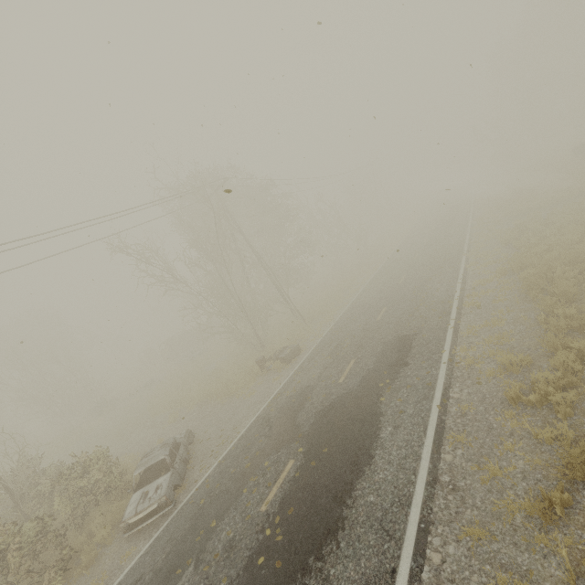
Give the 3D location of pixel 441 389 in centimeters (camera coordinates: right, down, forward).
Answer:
(415, 272, 817)

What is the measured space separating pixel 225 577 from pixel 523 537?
5.60 metres

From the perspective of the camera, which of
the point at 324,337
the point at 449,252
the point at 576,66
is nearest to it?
the point at 324,337

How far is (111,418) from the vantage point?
2638 centimetres

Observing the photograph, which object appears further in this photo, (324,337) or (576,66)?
(576,66)

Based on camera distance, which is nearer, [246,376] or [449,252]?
[246,376]

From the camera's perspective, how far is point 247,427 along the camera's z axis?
460 inches

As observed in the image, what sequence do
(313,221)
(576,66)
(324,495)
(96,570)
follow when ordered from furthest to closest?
(576,66) → (313,221) → (96,570) → (324,495)

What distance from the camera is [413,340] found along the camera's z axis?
1127cm

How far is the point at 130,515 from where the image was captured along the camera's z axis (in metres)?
9.17

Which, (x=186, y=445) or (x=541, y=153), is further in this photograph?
(x=541, y=153)

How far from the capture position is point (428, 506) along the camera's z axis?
556cm

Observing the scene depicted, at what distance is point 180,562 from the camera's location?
277 inches

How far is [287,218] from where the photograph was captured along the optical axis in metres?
27.8

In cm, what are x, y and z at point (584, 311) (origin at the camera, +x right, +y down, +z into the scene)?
(853, 55, 854)

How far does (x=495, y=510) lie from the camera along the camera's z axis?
5.04 metres

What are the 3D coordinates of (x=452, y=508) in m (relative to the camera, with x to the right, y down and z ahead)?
(2.94, 3.98, 5.39)

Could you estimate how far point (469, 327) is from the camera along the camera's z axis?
1057cm

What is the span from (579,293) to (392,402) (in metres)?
7.11

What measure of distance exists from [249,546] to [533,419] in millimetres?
6752

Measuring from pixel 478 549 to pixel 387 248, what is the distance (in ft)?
106
